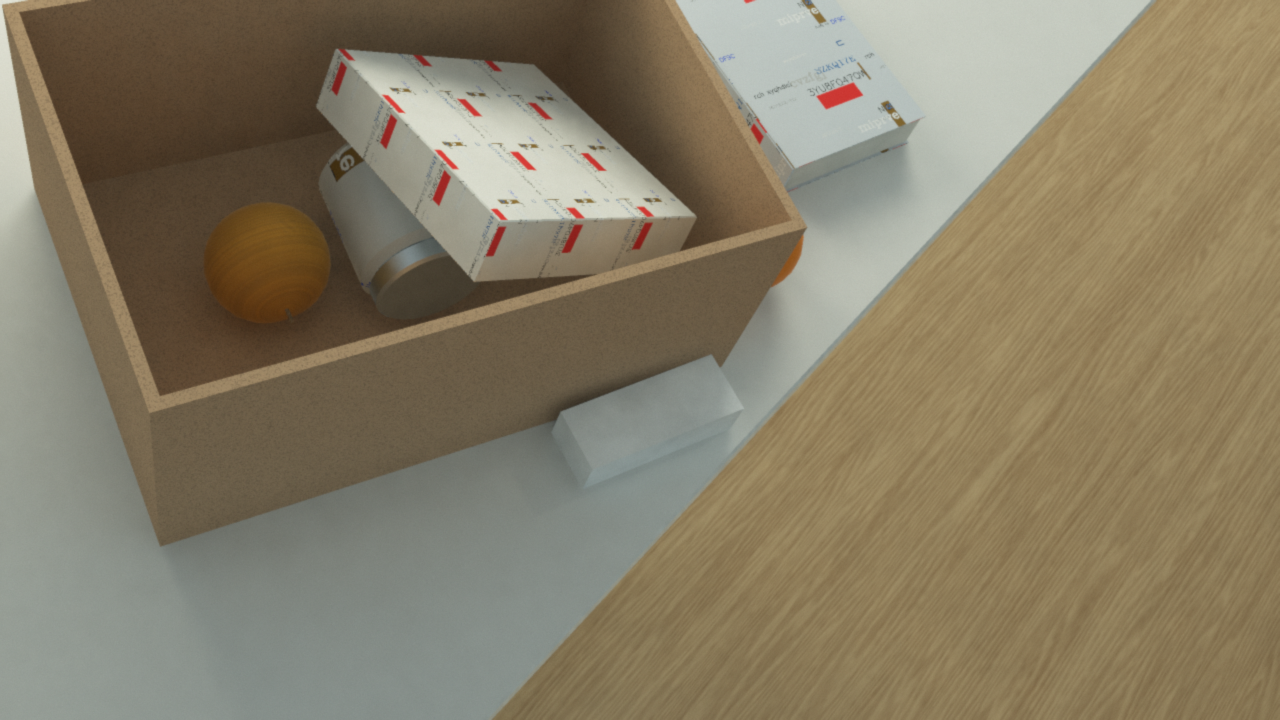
Which one is less deep in the scene, the box at (501, 165) or the point at (633, 62)?
The box at (501, 165).
Could you work out the distance between the box at (501, 165) and the point at (66, 521)? Spell it out.
Three hundred twenty millimetres.
Please tell me the depth of the block at (646, 420) as seen from the camera. Spell it out.
Nine hundred twenty-one millimetres.
Tell me if the point at (210, 14) is nearer to the camera than 2000 millimetres.
Yes.
The point at (1101, 693) and the point at (66, 521): which one is nearer to the camera?
The point at (66, 521).
